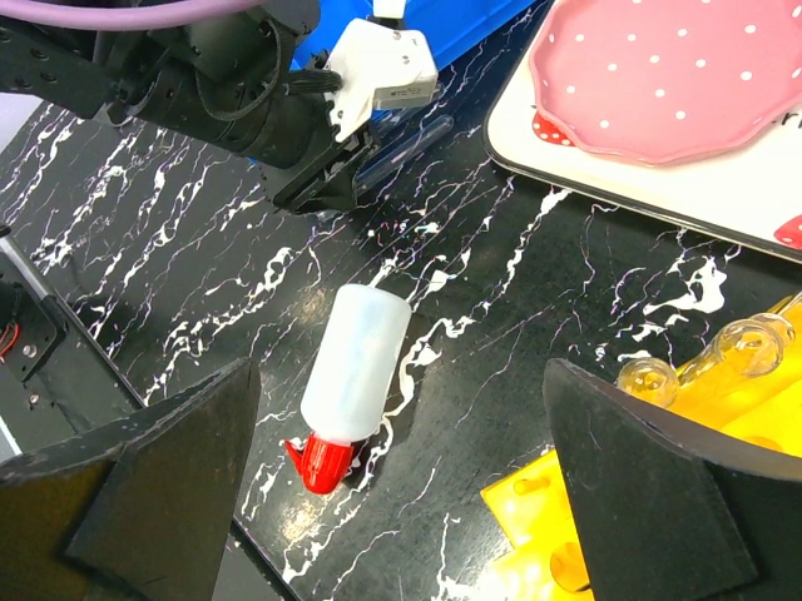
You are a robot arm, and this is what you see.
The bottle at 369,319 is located 20.1 centimeters from the end effector's fingertips.
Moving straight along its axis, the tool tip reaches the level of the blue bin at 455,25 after 38.3 centimeters.
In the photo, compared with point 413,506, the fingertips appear higher.
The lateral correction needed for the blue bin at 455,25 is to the right.
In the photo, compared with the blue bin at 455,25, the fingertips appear lower.
